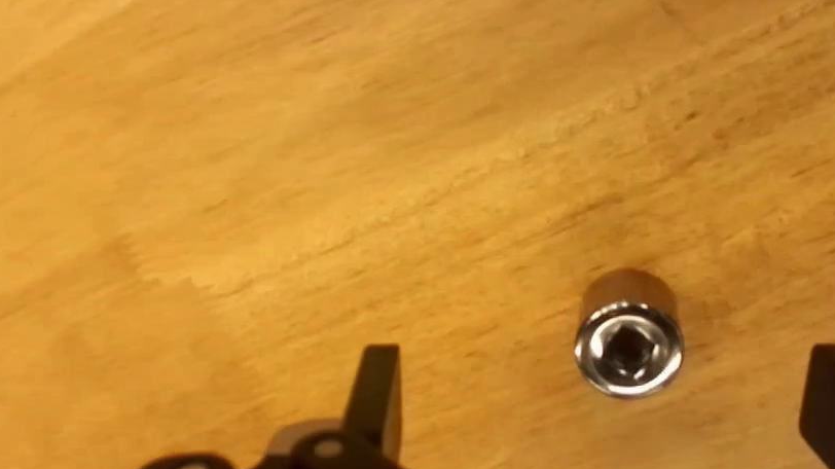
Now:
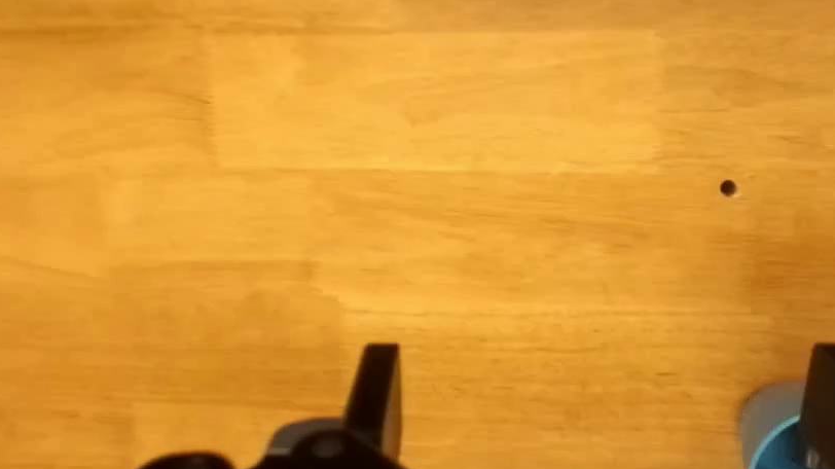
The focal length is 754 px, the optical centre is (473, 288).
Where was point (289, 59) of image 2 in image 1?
out of view
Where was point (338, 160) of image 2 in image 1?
[63, 26]
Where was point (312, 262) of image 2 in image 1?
[119, 240]
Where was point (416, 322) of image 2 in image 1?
[339, 263]
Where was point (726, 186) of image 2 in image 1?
out of view
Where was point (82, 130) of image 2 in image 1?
out of view
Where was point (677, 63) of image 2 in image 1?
out of view
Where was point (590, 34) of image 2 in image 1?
out of view
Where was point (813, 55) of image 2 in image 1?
out of view
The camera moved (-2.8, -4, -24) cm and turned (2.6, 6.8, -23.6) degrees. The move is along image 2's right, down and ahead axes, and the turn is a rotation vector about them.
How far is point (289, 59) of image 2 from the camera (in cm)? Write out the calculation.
Match in image 1: out of view, so can't triangulate
Depth ≈ 45.3 cm
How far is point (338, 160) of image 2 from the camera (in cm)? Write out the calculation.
Match in image 1: (63, 26)
Lens distortion: small
With the camera's turn undone = (63, 26) rotated by (-2.6, -6.8, 23.6) degrees = (94, -119)
Shift in y = -119 - 160 = -279 px
Pixels from centre = -119 - 288 = -407 px
Depth = (focal length * move down - pixels from centre * move ahead) / shift = (754 * (-4) - (-407) * (-24)) / (-279) = (-3016 - 9768) / (-279) = -12784 / (-279) = 45.8 cm
